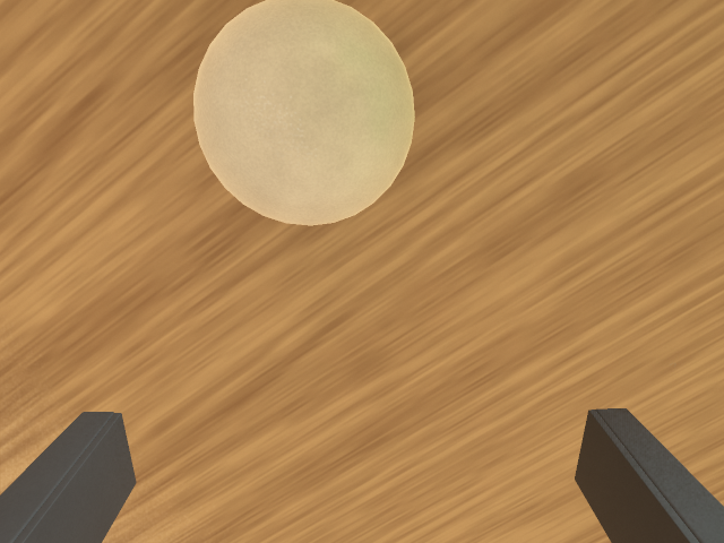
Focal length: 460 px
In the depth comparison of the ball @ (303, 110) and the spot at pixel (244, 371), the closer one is the ball @ (303, 110).
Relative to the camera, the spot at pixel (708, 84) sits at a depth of seventeen centimetres.
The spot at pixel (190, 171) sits eighteen centimetres from the camera.
